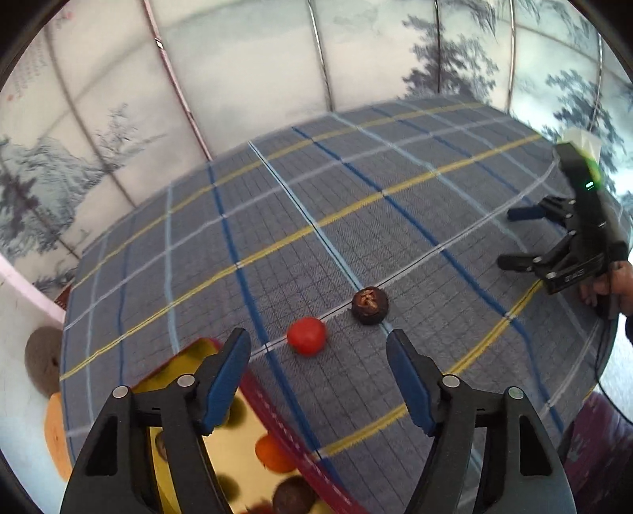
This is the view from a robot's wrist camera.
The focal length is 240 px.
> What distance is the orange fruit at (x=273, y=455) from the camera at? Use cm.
roughly 13.1 centimetres
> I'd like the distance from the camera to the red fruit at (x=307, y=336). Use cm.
roughly 19.1 centimetres
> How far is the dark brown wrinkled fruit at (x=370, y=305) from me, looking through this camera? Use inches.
roughly 8.0 inches
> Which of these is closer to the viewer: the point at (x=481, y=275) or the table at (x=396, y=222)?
the point at (x=481, y=275)
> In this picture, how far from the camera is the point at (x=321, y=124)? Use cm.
roughly 48.3 centimetres
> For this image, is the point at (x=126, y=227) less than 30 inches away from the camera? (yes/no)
yes
